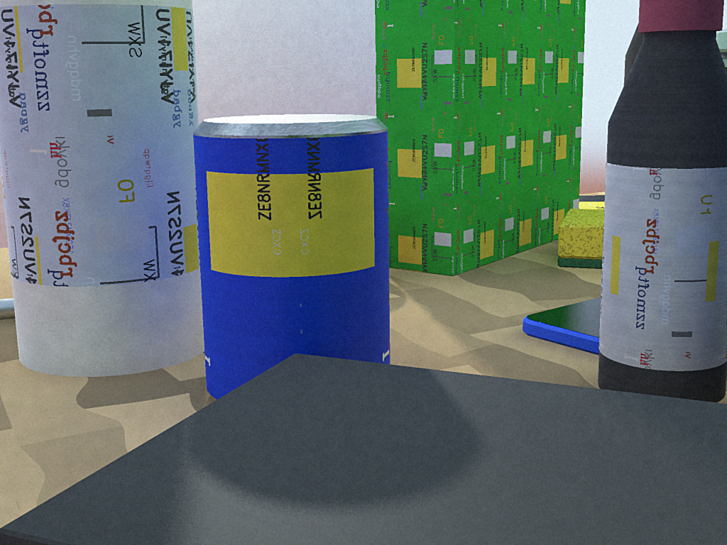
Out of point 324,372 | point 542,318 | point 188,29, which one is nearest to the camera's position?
point 324,372

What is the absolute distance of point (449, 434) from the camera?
0.26 m

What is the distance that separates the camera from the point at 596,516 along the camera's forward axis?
21.0 cm

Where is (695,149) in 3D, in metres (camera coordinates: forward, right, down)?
(0.337, 0.119, -0.044)

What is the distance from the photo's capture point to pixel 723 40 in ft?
2.08

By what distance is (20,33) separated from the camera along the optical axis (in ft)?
1.24

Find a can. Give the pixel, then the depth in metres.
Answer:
(292,241), 0.332 metres

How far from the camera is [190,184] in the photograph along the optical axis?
41.9 centimetres

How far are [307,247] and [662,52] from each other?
147 millimetres

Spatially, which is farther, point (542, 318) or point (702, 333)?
point (542, 318)

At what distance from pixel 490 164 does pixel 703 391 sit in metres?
0.28

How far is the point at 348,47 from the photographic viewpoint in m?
4.37

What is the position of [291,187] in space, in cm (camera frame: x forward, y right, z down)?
(32.8, -2.5, -3.0)

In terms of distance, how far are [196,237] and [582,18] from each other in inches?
15.96

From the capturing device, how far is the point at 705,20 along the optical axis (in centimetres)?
33.7

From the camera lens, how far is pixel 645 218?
347 mm

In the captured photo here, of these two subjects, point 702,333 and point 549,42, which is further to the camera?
point 549,42

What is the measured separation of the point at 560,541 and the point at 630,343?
6.87 inches
